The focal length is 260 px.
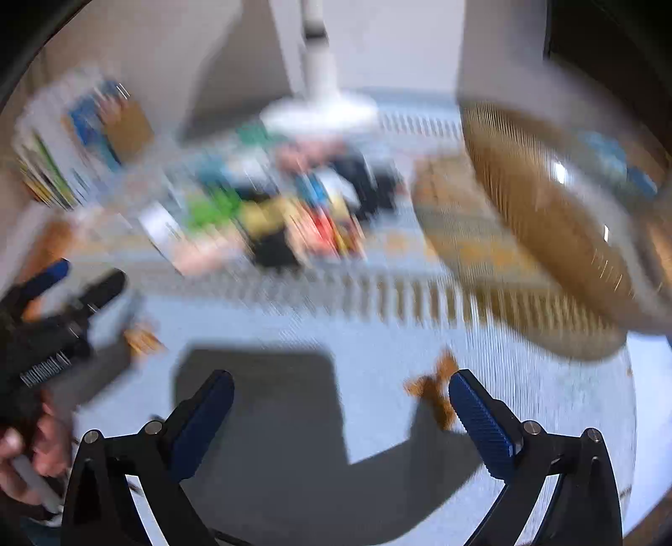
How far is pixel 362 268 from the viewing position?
0.544ft

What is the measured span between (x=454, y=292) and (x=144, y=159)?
1.740 feet

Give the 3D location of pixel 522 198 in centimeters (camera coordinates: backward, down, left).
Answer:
(-13.2, -6.7, -12.4)

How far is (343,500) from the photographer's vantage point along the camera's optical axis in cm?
9.8

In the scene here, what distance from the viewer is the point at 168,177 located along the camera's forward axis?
0.27 m

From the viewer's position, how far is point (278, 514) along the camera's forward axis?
0.309 ft

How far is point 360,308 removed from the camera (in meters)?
0.15

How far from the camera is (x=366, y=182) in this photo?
7.11 inches

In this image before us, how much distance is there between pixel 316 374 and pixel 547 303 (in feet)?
0.55

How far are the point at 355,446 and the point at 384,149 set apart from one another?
27.3 cm

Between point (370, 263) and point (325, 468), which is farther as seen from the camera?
point (370, 263)

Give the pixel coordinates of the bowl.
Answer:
(558, 227)

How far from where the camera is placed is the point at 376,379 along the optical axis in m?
0.13

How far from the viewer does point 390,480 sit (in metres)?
0.10

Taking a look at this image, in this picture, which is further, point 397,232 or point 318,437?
point 397,232

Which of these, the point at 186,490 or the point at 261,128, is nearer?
the point at 186,490

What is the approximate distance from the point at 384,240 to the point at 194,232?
14.5 centimetres

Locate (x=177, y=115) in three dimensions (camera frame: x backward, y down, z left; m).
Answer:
(-0.334, -0.351, 0.310)
